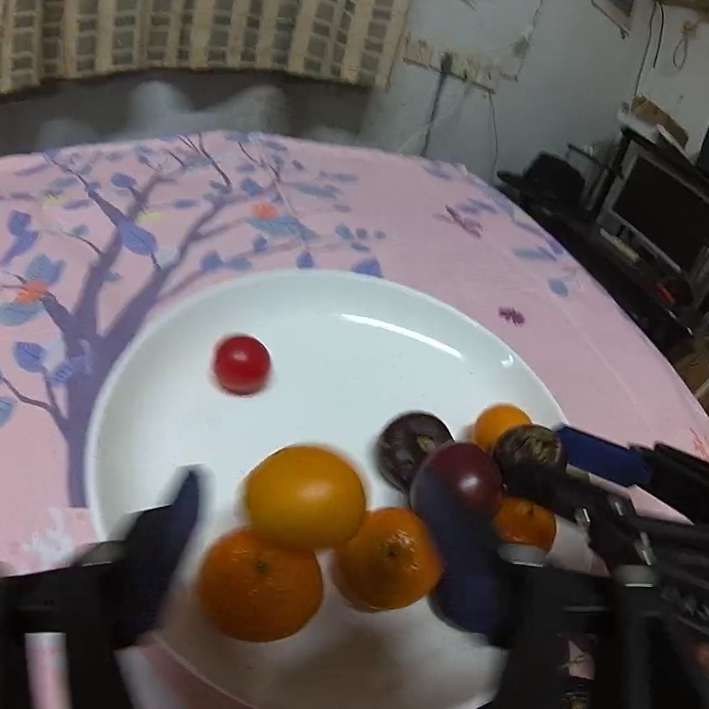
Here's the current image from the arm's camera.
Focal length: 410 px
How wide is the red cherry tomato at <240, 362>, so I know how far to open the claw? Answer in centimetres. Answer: I'd say 2.9 centimetres.
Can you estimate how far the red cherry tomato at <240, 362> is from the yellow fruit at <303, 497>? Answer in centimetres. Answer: That's roughly 9.9 centimetres.
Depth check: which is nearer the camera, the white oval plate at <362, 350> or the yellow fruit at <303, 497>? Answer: The yellow fruit, it seems.
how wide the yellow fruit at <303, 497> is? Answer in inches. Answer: Around 1.6 inches across.
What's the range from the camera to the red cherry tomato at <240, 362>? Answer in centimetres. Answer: I'd say 20.7 centimetres.
